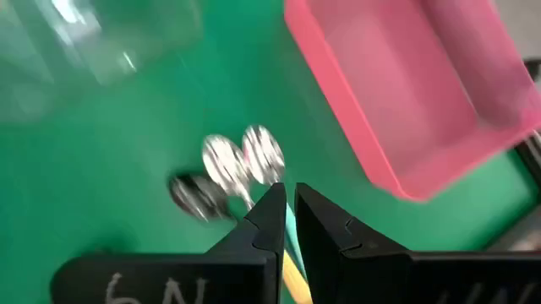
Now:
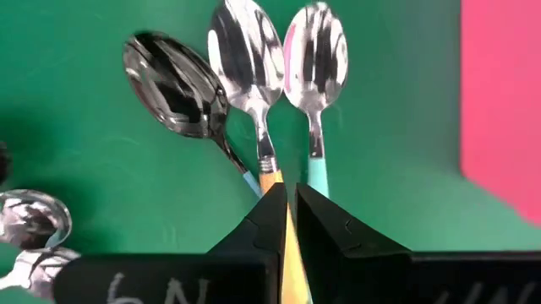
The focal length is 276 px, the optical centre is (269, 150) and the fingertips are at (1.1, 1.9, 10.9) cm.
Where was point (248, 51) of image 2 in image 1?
[225, 158]
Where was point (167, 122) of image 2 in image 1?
[197, 213]
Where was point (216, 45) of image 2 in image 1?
[209, 160]
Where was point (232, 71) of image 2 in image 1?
[221, 171]
